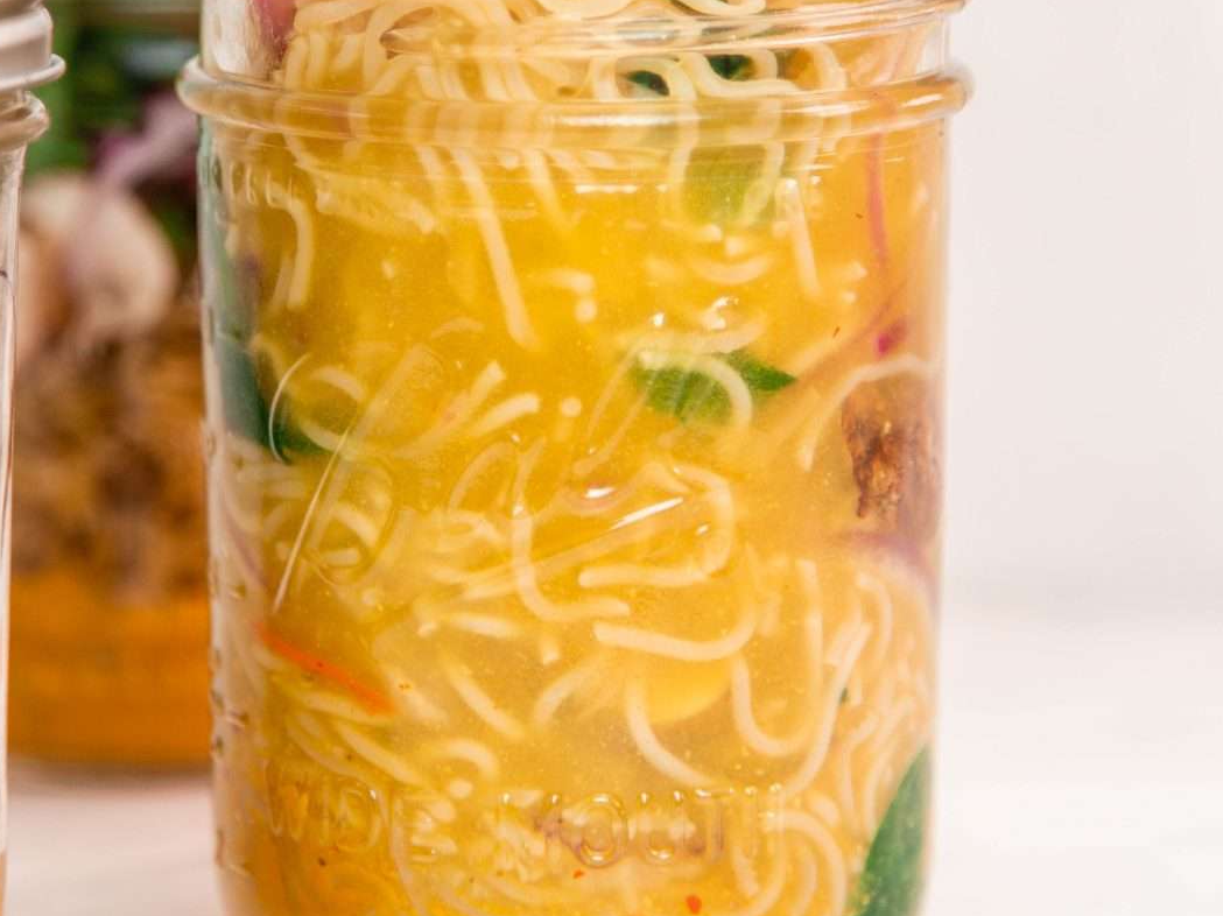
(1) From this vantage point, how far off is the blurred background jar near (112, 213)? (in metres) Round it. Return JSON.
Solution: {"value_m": 0.59}
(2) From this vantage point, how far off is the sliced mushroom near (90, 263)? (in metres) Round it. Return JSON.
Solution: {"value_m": 0.60}
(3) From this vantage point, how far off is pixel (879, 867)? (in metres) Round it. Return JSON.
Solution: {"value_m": 0.51}
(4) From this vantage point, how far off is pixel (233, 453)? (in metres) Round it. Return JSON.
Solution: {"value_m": 0.52}
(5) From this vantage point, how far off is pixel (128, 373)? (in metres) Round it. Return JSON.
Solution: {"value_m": 0.60}
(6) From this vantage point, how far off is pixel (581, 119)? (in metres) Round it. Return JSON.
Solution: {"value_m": 0.49}
